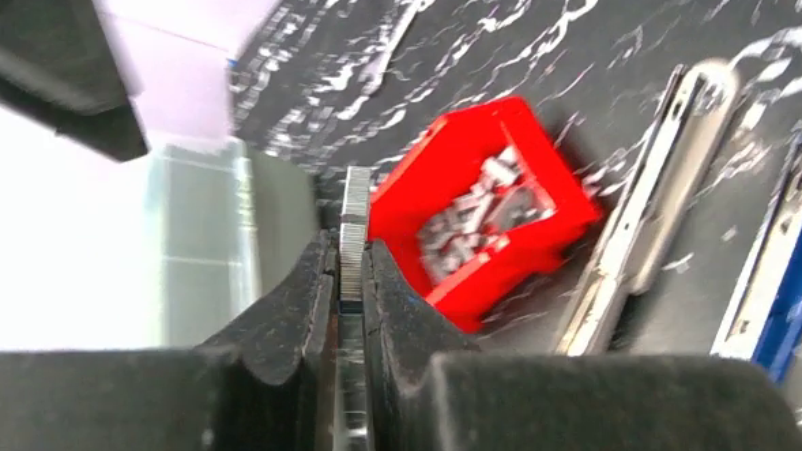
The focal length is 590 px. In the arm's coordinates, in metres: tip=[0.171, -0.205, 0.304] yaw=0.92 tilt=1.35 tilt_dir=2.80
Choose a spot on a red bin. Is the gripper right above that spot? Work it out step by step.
Red bin: at (473, 132)
Where the gripper would land: (762, 308)
Gap right in the image ≈ -0.166 m
Gap up in the image ≈ 0.146 m
Image right, in the arm's axes = (cos(yaw), sin(yaw)) = (cos(0.92), sin(0.92)) = (0.606, 0.796)
Image up, in the arm's axes = (-sin(yaw), cos(yaw)) = (-0.796, 0.606)
Move = gap right × image right + gap up × image up = -0.166 × (0.606, 0.796) + 0.146 × (-0.796, 0.606) = (-0.217, -0.044) m
Goal = tip + move = (0.171, -0.205) + (-0.217, -0.044) = (-0.046, -0.249) m
Length of the move = √((-0.217)² + (-0.044)²) = 0.221 m
Lined up (within 0.02 m)? 0.221 ≥ 0.02, so no
